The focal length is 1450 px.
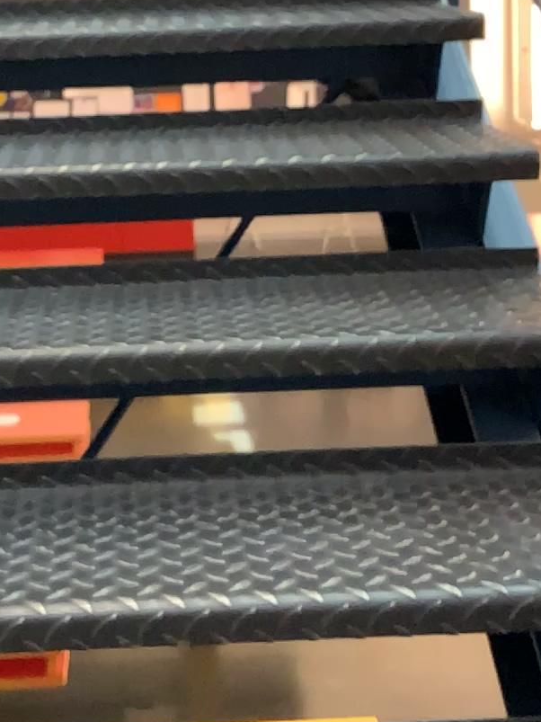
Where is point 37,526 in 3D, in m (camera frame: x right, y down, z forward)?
(-0.25, 0.18, 1.58)

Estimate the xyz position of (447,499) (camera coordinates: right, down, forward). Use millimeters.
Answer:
(192, 147, 1631)

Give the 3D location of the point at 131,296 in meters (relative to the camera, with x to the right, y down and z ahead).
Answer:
(-0.17, -0.08, 1.77)

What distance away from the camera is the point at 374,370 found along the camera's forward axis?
1.74m

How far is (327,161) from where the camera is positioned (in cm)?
207

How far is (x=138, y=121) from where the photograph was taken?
7.15 ft

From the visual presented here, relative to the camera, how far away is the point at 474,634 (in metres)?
1.47

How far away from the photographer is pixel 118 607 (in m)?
1.43

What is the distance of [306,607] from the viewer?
143 centimetres

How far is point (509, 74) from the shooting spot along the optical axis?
2.32 meters

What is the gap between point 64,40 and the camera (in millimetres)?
2323

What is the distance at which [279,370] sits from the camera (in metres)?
1.71
